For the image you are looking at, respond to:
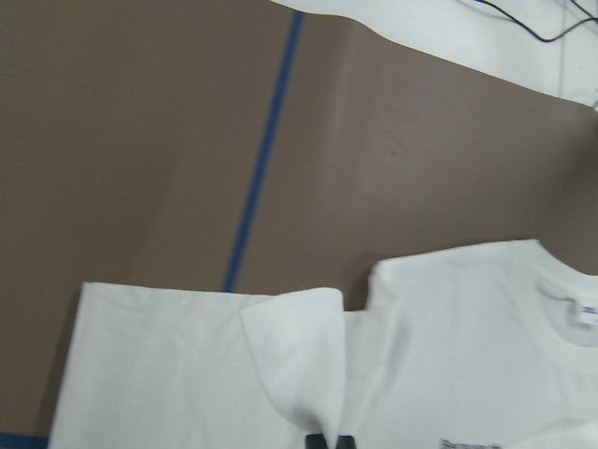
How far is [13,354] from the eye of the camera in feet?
0.98

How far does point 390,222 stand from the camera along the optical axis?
403 millimetres

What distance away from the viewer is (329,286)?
0.38 meters

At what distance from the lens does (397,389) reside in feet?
1.21

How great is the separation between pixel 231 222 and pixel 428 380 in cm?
21.8

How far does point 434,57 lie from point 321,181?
191 mm

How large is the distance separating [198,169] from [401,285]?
201 mm

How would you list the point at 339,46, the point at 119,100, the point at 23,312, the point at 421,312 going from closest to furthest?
the point at 23,312, the point at 119,100, the point at 421,312, the point at 339,46

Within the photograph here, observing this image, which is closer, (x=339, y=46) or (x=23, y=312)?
(x=23, y=312)

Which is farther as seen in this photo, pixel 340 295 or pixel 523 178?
pixel 523 178

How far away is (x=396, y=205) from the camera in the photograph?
0.41 metres

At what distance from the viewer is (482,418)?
1.278ft

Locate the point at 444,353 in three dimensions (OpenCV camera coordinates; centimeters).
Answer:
(12.9, 11.2, 38.7)

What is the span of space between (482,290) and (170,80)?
0.34 metres

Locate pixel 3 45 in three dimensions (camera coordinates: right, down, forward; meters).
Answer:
(-0.229, -0.140, 0.333)

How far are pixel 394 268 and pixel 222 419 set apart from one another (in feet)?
0.61

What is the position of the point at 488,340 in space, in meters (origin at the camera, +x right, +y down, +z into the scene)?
(0.177, 0.106, 0.406)

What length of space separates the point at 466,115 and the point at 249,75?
227mm

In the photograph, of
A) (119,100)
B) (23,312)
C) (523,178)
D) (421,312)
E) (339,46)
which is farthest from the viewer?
(523,178)

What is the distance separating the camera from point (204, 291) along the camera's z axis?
1.129ft

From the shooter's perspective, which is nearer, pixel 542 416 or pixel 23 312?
pixel 23 312

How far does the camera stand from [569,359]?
0.43 m

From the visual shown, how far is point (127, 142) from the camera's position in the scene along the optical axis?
347 mm
